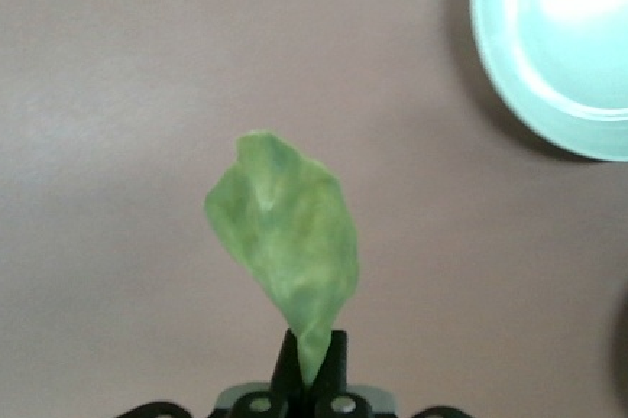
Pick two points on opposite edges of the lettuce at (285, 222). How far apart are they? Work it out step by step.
Physical span ≈ 5.2 cm
Endpoints: (237, 140), (338, 312)
Span in pixels = √((338 − 237)² + (312 − 140)²) = 199 px
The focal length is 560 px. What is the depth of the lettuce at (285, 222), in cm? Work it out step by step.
Depth = focal length × physical span ÷ span in pixels = 560 × 5.2 ÷ 199 = 14.6 cm
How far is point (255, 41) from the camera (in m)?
0.338
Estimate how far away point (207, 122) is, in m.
0.345
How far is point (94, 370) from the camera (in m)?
0.370
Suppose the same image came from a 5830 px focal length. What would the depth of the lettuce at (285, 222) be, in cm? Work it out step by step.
Depth = focal length × physical span ÷ span in pixels = 5830 × 5.2 ÷ 199 = 152.3 cm
